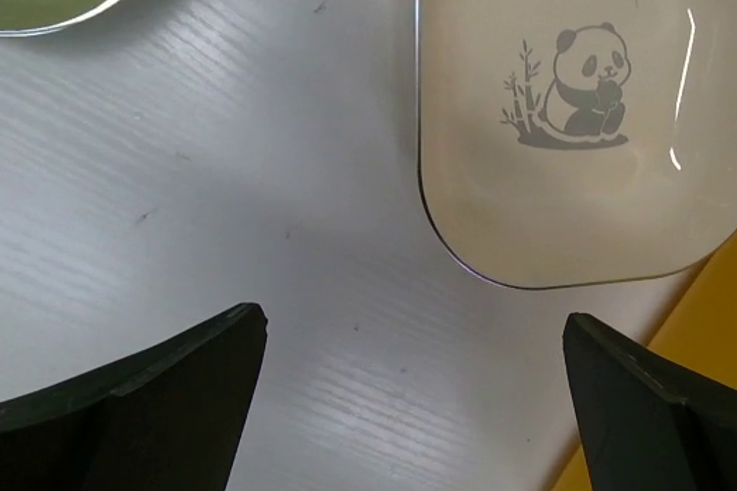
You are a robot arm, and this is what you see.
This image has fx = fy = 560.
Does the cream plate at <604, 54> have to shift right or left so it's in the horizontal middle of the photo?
left
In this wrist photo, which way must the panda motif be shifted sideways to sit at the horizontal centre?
left
